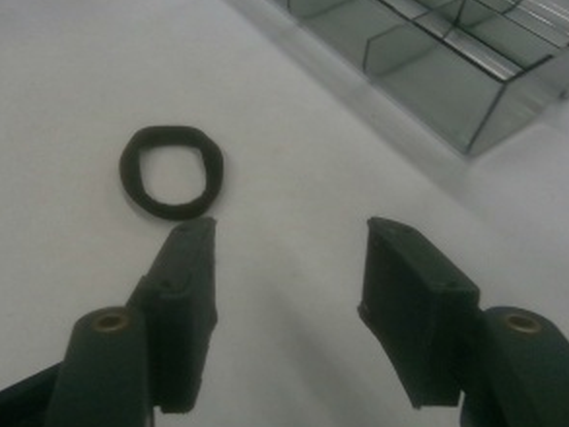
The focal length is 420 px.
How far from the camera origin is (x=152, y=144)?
0.185 m

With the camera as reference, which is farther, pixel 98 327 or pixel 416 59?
pixel 416 59

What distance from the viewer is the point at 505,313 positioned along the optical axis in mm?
72

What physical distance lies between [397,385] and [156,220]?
0.105 metres

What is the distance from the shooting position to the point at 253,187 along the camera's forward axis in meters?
0.174

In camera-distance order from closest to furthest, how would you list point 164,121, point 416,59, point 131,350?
1. point 131,350
2. point 416,59
3. point 164,121

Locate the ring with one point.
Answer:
[171,169]

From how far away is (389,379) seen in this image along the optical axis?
0.136m

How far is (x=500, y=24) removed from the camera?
0.229 meters

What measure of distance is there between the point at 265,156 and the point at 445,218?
0.077 metres

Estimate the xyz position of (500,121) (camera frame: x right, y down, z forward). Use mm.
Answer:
(83, -36, 170)

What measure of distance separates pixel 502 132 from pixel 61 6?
0.247 m

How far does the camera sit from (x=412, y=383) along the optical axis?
7.9cm

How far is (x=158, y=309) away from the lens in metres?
0.068

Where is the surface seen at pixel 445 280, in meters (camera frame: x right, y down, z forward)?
(0.028, 0.012, 0.075)

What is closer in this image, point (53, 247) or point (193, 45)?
point (53, 247)

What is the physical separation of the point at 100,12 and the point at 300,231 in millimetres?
184

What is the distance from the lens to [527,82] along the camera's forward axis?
15.4 centimetres
